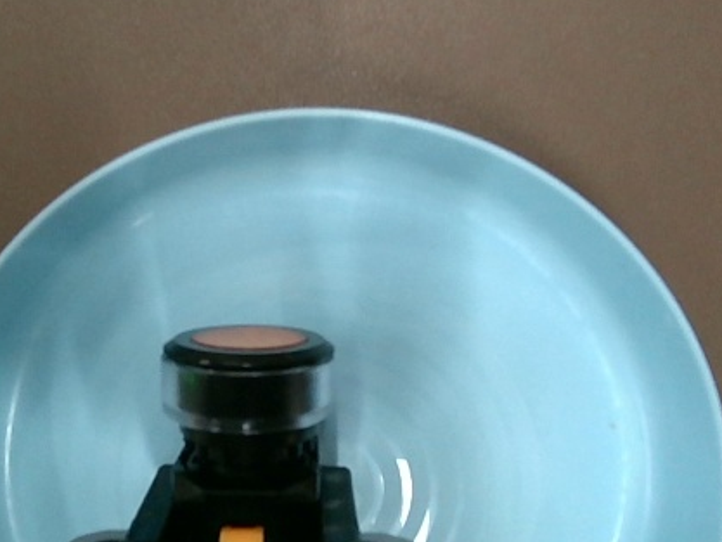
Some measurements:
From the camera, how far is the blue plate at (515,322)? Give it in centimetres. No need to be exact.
About 17 cm from the camera.
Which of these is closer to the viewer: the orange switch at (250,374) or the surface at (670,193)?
The orange switch at (250,374) is nearer the lens.
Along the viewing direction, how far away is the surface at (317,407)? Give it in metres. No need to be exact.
The surface at (317,407) sits about 0.13 m away.
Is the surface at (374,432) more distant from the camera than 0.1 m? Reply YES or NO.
YES
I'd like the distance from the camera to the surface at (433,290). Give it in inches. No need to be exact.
6 in.
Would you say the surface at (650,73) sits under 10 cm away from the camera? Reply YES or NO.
NO
